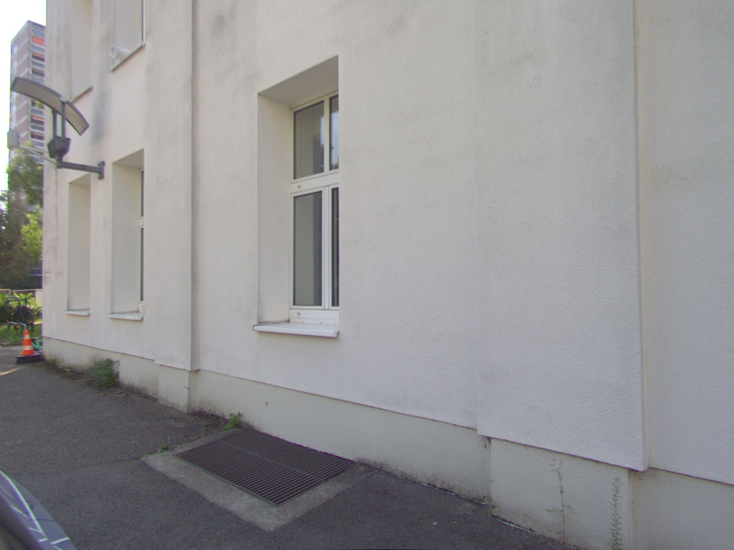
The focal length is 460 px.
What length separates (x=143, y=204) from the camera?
6196 millimetres

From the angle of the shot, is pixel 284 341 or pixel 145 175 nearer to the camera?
pixel 284 341

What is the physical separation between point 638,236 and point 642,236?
2 centimetres

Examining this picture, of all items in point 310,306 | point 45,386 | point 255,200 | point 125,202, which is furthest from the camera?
point 45,386

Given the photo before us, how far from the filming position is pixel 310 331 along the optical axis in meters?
4.49

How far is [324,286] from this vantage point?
4386 mm

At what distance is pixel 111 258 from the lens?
701cm

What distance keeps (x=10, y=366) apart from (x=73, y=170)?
15.0 feet

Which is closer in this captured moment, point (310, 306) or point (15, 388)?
point (310, 306)

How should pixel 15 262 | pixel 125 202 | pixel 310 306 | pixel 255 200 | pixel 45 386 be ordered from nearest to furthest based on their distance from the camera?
pixel 255 200
pixel 310 306
pixel 125 202
pixel 45 386
pixel 15 262

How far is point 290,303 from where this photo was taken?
4754 millimetres

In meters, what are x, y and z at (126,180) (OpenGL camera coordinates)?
(-3.71, 1.41, -7.23)

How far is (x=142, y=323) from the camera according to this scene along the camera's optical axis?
6974 mm

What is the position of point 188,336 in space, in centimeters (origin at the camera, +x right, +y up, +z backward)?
(-195, -66, -512)

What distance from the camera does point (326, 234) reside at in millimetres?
4365

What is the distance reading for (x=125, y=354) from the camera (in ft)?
21.2

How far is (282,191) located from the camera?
15.5ft

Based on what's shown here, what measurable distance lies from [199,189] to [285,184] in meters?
1.17

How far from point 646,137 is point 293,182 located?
3319 mm

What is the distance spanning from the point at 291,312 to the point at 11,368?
7.44 meters

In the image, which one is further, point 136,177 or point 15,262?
point 15,262

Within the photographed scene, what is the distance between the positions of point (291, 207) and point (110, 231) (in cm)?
385

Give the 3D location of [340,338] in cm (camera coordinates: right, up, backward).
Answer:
(-24, -56, -419)
